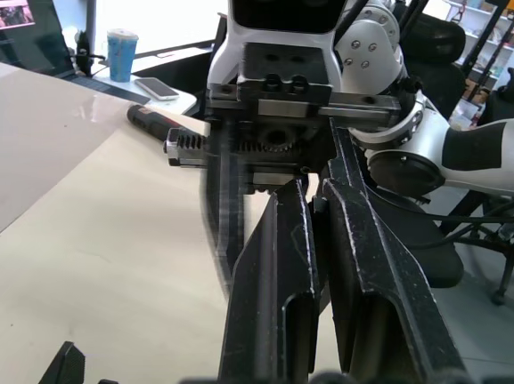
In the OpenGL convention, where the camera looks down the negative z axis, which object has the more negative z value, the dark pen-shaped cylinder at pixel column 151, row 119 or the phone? the phone
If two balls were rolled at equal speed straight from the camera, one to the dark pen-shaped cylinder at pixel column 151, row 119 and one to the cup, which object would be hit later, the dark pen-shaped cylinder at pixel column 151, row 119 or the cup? the cup
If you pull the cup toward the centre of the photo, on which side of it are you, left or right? right
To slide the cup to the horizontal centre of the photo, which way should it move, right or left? right
